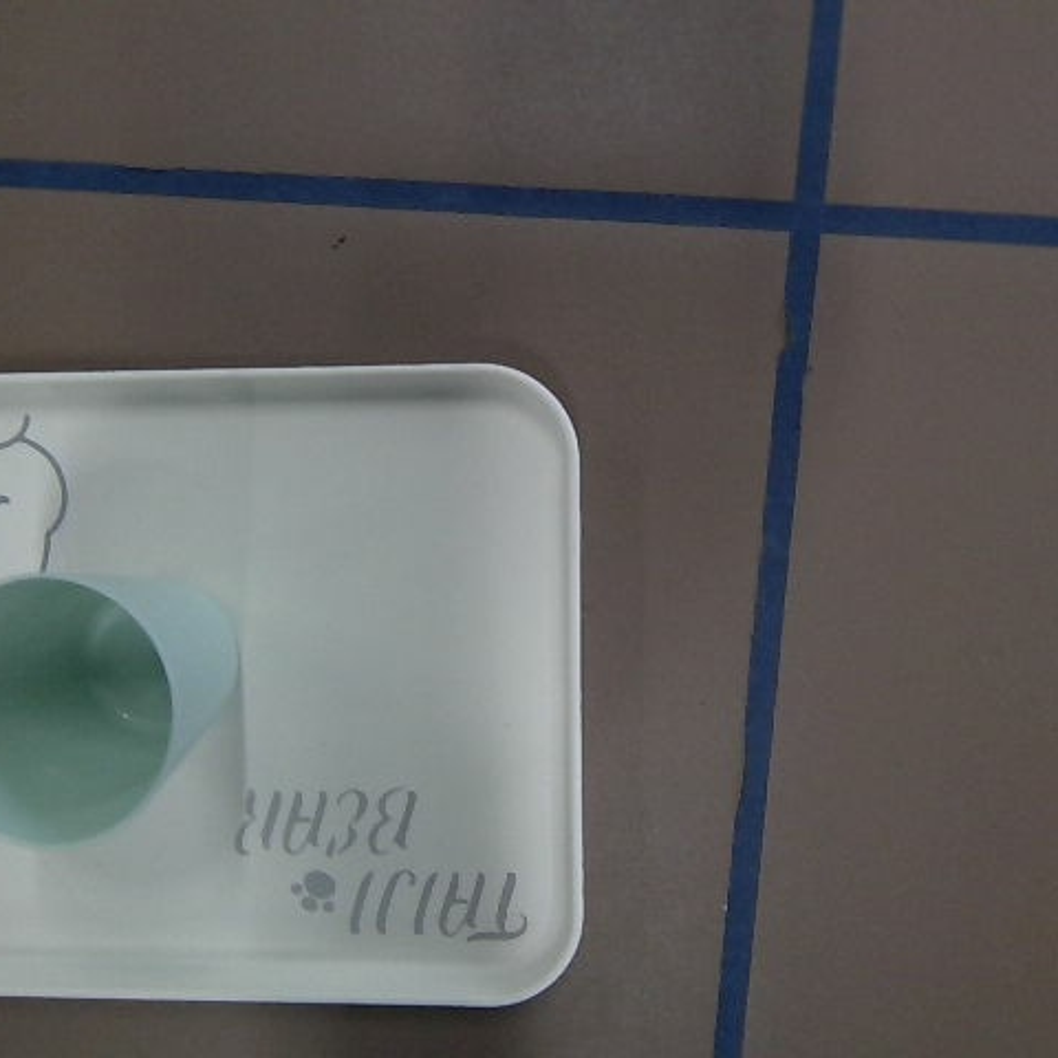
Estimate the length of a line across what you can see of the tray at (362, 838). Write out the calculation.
Real size: about 22.2 cm
Edges: (189, 373), (189, 997)
Size in the image = 997 - 373 = 624 px
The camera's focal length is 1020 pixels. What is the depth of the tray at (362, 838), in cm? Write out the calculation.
Distance = focal length * real size / size in the image = 1020 * 22.2 / 624 = 36.3 cm
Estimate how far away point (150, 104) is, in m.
0.35
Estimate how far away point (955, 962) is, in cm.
35.3
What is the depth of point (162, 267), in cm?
35.7
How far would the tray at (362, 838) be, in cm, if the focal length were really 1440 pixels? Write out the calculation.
Distance = focal length * real size / size in the image = 1440 * 22.2 / 624 = 51.2 cm
